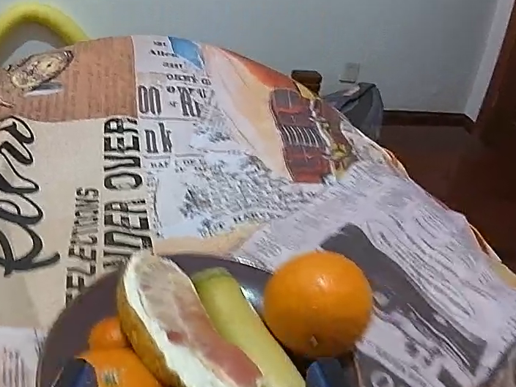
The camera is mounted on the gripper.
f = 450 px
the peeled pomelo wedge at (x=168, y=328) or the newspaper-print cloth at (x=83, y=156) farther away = The newspaper-print cloth.
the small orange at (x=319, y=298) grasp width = 64 millimeters.
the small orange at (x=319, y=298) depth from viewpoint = 244 millimeters.
